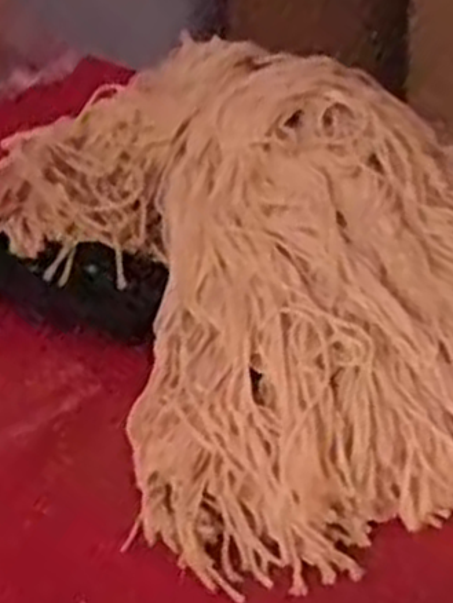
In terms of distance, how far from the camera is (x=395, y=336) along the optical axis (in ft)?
1.467

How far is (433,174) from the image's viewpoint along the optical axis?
528 mm

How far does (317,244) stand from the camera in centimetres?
48.1

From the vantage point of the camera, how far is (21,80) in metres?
0.805

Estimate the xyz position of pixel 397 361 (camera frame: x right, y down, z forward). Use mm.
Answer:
(72, 25, 438)

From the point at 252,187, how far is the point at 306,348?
106 mm

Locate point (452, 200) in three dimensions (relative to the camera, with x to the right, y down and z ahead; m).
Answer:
(0.113, -0.051, 0.518)

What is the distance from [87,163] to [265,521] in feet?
0.839

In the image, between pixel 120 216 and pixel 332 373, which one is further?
pixel 120 216

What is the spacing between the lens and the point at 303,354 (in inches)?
17.27

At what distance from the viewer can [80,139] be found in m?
0.608

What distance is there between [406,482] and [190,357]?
0.115 metres

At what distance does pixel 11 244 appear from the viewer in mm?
583

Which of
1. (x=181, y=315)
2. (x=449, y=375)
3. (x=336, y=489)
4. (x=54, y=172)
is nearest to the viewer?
(x=336, y=489)

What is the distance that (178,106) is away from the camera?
57.2cm

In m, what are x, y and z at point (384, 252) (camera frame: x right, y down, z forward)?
(0.074, -0.023, 0.489)

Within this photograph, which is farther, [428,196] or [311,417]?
[428,196]

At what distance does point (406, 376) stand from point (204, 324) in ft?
0.319

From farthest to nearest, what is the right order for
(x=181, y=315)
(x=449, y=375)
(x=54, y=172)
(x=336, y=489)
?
(x=54, y=172) > (x=181, y=315) > (x=449, y=375) > (x=336, y=489)

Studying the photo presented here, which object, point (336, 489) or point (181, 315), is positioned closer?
point (336, 489)

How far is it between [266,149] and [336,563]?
0.679 feet

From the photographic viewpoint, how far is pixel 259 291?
0.466 meters
